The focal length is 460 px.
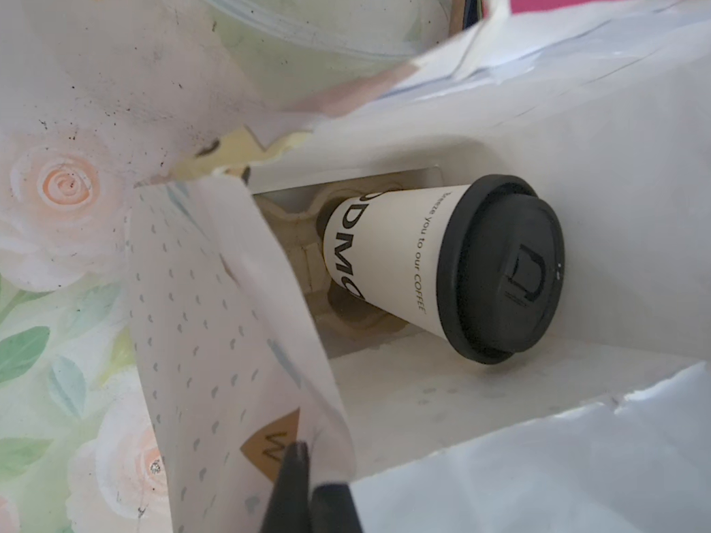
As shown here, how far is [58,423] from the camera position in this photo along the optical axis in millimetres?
266

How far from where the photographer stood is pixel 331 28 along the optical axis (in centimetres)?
36.0

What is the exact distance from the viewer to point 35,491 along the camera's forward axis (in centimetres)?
26.0

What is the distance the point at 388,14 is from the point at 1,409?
0.39 meters

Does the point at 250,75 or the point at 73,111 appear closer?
the point at 73,111

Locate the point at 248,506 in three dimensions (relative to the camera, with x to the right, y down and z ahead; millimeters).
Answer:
(-23, 46, 100)

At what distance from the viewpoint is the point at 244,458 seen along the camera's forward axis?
0.11 m

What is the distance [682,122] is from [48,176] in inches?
12.62

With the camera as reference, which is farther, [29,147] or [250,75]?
[250,75]

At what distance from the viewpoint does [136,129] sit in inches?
11.29

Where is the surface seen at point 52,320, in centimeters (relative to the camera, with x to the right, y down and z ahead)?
(-18.2, 3.0, 26.4)

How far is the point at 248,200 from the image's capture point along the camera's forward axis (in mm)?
94

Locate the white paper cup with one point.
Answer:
(389, 255)

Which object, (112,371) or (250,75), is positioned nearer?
(112,371)

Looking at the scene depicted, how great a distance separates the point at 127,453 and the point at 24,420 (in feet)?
0.20

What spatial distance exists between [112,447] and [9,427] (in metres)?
0.06

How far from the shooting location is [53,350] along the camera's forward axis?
0.26m

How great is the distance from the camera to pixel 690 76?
0.16 metres
